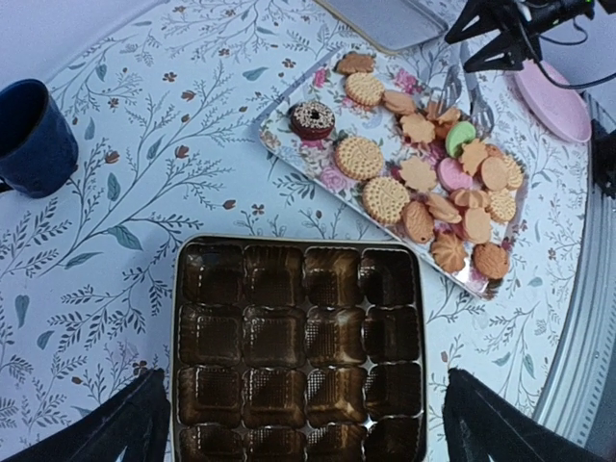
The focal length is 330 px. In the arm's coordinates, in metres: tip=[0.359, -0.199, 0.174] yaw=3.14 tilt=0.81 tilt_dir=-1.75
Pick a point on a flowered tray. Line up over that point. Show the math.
Flowered tray: pixel (375, 124)
Spot straight below the gripper: (273, 366)
Gap right in the picture ≈ 0.109 m
Gap up in the picture ≈ 0.243 m
Picture right, in the arm's axes = (cos(yaw), sin(yaw)) = (cos(3.14), sin(3.14)) = (-1.000, 0.002)
Picture up, in the arm's axes = (-sin(yaw), cos(yaw)) = (-0.002, -1.000)
Move = gap right × picture right + gap up × picture up = 0.109 × (-1.000, 0.002) + 0.243 × (-0.002, -1.000) = (-0.109, -0.243) m
Goal = tip + move = (0.359, -0.199) + (-0.109, -0.243) = (0.250, -0.442) m
Length of the move = √((-0.109)² + (-0.243)²) = 0.266 m
Lined up to begin with (within 0.02 m)? 0.266 ≥ 0.02, so no
